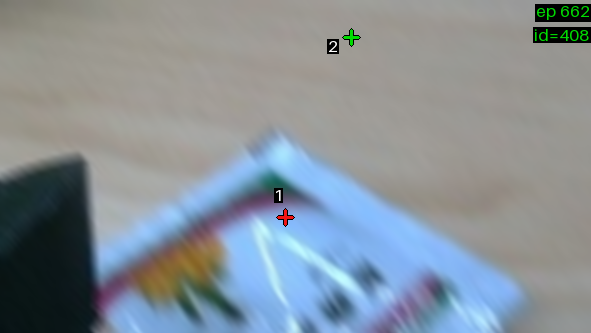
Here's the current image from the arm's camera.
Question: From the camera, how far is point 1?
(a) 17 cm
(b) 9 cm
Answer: a

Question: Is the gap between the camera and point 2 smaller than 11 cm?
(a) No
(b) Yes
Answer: a

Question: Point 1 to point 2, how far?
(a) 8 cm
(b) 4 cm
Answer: a

